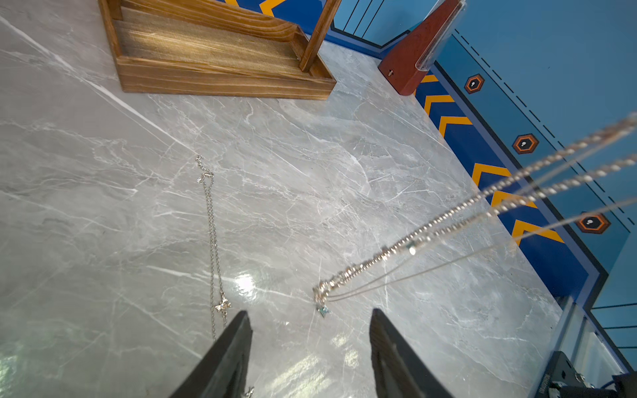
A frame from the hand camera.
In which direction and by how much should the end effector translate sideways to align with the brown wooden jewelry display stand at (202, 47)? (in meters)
My estimate is 0.159 m left.

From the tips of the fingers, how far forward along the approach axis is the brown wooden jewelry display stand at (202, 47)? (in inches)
Still 12.6 in.

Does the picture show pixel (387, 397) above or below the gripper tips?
In the picture, pixel (387, 397) is below the gripper tips.

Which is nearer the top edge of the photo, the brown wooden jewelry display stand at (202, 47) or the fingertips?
The brown wooden jewelry display stand at (202, 47) is closer to the top edge than the fingertips.

